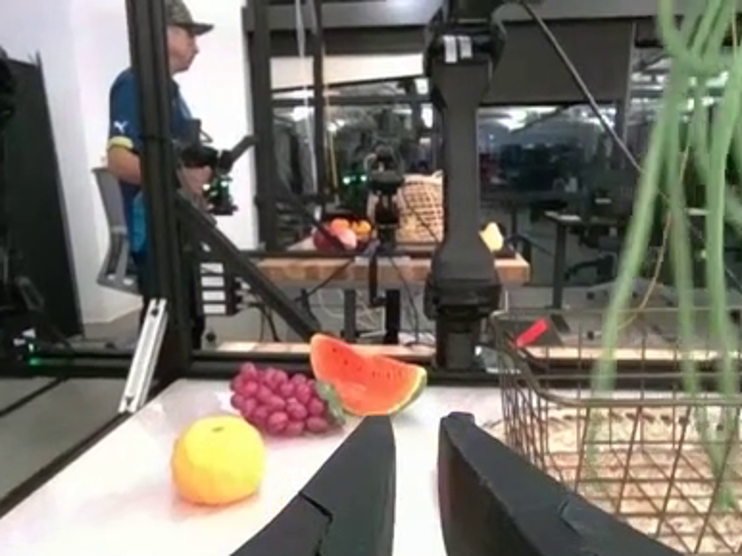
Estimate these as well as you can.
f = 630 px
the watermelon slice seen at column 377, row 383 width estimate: 6.4 cm
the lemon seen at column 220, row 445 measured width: 7.1 cm
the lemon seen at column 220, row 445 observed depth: 48.2 cm
